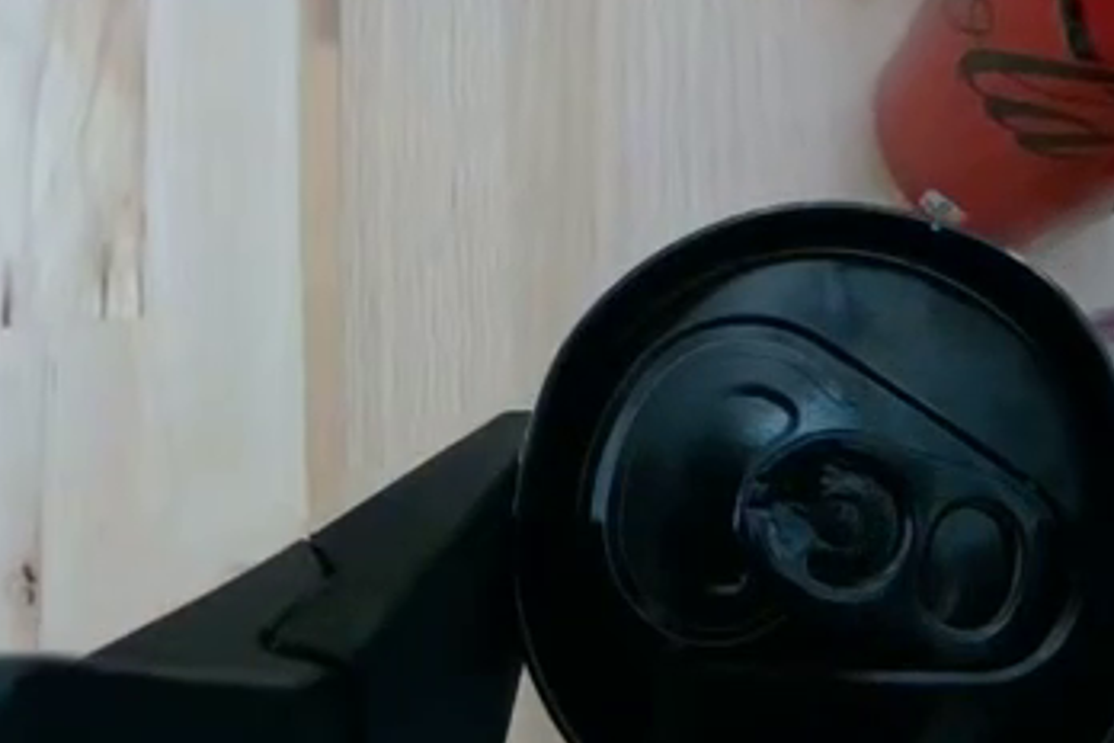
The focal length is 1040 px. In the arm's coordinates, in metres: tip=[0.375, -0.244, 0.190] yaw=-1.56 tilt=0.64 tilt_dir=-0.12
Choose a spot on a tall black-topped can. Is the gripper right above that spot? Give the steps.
Tall black-topped can: pixel (837, 517)
Where the gripper would land: (815, 461)
Offset right in the picture ~ -0.002 m
Offset up in the picture ~ -0.006 m
Picture right, in the arm's axes = (cos(yaw), sin(yaw)) = (cos(-1.56), sin(-1.56)) = (0.011, -1.000)
Picture up, in the arm's axes = (-sin(yaw), cos(yaw)) = (1.000, 0.011)
Move = offset right * picture right + offset up * picture up = -0.002 * (0.011, -1.000) + (-0.006) * (1.000, 0.011) = (-0.006, 0.002) m
Target = tip + move = (0.375, -0.244) + (-0.006, 0.002) = (0.369, -0.242) m
Distance to move = sqrt((-0.006)**2 + 0.002**2) = 0.006 m
Lined up (within 0.02 m)? 0.006 < 0.02, so yes
